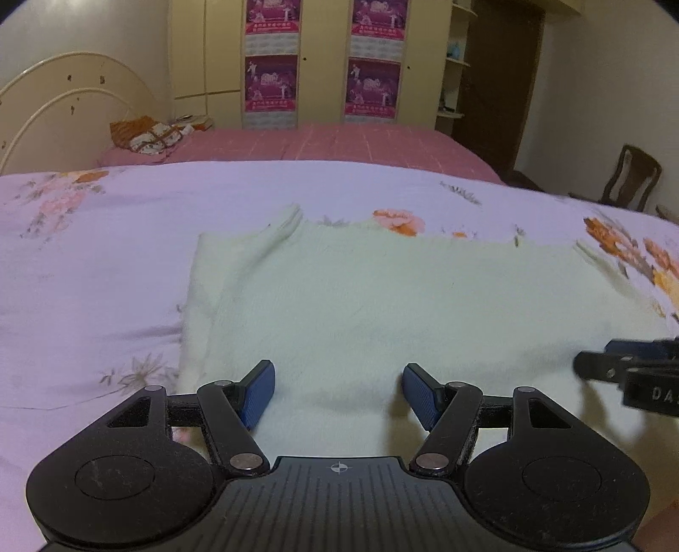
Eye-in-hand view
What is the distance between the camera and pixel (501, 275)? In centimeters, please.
24.6

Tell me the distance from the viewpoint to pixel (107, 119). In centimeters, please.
113.3

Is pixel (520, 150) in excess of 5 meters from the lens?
No

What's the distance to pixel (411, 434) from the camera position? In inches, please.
5.6

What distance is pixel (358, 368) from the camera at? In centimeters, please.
16.7

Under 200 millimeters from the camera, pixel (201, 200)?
No

